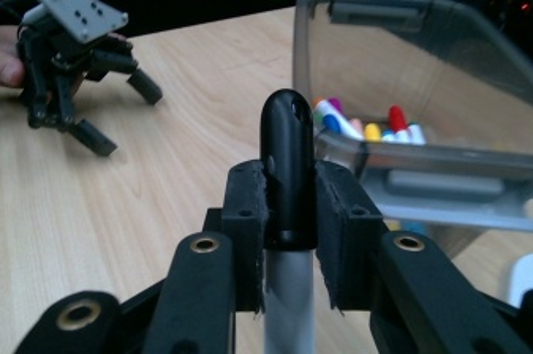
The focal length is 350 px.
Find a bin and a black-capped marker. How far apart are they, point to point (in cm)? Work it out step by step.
Bin: pixel (432, 78), depth ≈ 35.0 cm
Black-capped marker: pixel (285, 165), depth ≈ 10.1 cm
Difference in the image plane ≈ 19.2 cm
Depth difference = 35.0 − 10.1 = 24.9 cm
Distance = √(difference in the image plane² + depth difference²) = √(19.2² + 24.9²) = 31.4 cm
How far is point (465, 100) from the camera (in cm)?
30.3
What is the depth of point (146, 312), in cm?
6.6
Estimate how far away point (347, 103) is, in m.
0.400
